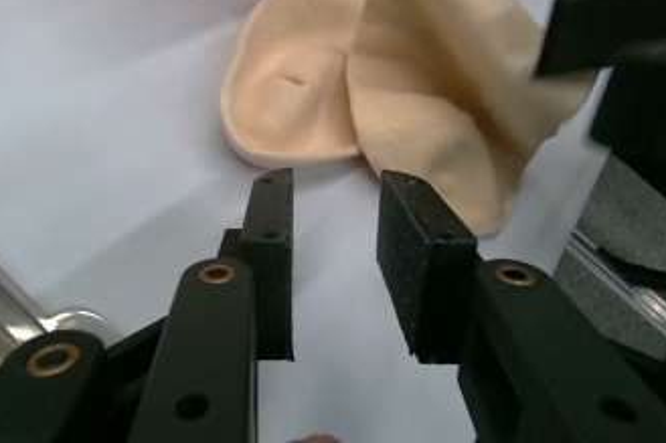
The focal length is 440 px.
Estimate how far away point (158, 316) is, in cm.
11.1
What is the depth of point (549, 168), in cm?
19.3
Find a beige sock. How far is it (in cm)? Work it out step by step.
Pixel: (456, 114)
Edge pixels: (360, 23), (542, 141)
Size in pixels = √((542 − 360)² + (141 − 23)²) = 217 px
Actual size ≈ 7.7 cm
Distance = focal length × actual size / size in pixels = 440 × 7.7 / 217 = 15.6 cm
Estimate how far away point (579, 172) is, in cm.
19.9
